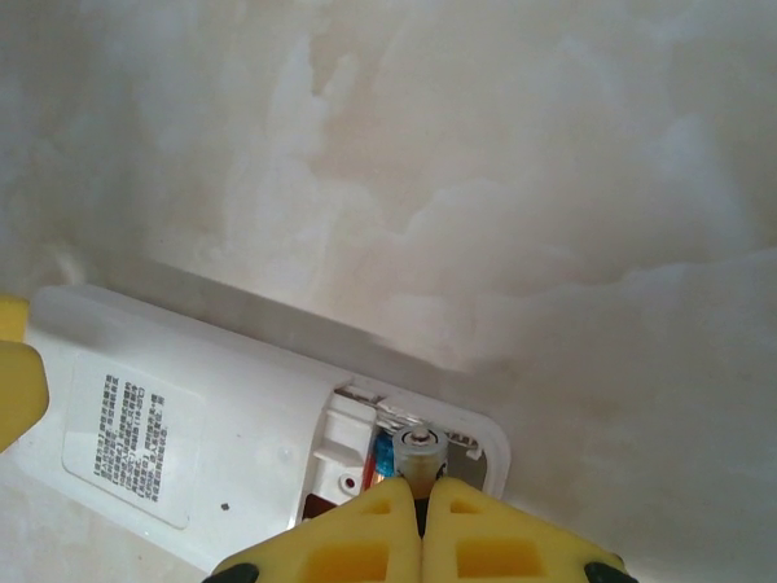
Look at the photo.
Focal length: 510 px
1. Robot, is the battery at (420, 455) under 0.03 m from your finger tips?
yes
